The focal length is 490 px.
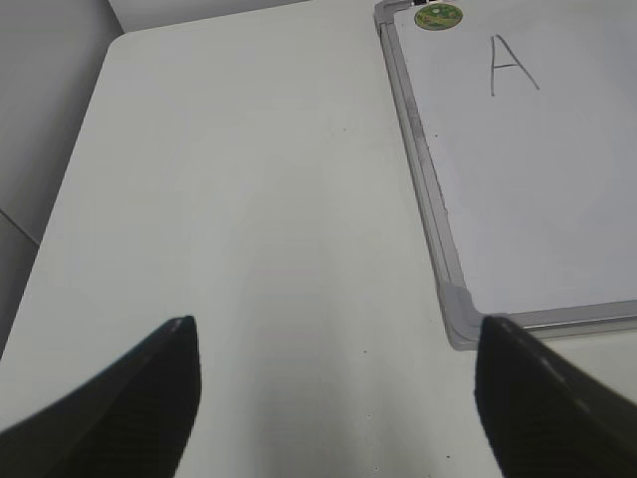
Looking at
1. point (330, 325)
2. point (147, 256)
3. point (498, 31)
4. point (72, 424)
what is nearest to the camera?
point (72, 424)

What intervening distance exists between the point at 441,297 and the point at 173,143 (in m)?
0.323

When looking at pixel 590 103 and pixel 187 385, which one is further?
pixel 590 103

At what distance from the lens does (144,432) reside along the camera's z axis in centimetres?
9.0

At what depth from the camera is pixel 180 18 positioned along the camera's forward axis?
27.88 inches

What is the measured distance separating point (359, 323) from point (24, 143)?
0.422 m

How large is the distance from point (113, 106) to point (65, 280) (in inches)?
9.44

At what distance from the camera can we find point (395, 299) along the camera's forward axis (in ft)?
1.225

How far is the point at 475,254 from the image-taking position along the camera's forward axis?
0.383 m

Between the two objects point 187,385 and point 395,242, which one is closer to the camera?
point 187,385

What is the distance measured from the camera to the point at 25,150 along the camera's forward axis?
0.536 meters

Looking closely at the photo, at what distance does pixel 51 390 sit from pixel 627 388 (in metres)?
0.400

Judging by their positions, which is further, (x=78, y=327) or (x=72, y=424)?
(x=78, y=327)

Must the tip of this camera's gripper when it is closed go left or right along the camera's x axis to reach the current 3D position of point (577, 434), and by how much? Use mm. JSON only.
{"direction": "right", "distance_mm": 36}

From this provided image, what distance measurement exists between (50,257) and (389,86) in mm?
377

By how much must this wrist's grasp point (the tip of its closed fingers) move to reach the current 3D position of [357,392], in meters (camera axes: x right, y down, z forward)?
(0.024, 0.080, 0.215)

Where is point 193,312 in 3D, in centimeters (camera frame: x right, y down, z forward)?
(-10.0, 7.1, 39.2)

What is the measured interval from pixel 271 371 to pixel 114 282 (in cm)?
16.6

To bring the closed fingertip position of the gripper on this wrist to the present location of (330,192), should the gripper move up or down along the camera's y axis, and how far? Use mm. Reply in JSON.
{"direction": "up", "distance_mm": 63}

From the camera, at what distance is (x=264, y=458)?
31.8 cm

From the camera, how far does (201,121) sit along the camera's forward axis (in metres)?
0.538

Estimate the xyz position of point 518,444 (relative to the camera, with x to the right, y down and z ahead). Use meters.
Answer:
(0.039, 0.043, 0.096)

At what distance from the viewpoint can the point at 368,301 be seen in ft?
1.233

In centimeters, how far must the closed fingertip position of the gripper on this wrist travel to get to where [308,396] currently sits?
23.4

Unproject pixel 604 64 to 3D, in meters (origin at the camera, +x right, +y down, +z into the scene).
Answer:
(0.287, -0.159, 0.495)

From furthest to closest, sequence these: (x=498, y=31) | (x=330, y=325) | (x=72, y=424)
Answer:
1. (x=498, y=31)
2. (x=330, y=325)
3. (x=72, y=424)

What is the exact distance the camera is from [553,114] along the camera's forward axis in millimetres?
463
